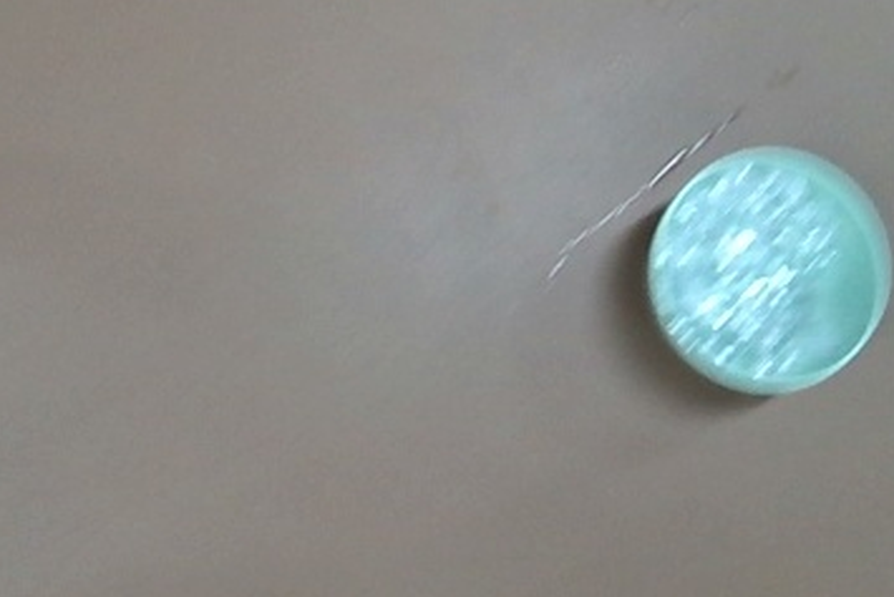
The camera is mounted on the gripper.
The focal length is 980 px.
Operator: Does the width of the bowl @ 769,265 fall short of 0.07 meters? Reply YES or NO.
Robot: NO
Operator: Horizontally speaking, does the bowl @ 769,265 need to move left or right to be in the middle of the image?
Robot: left
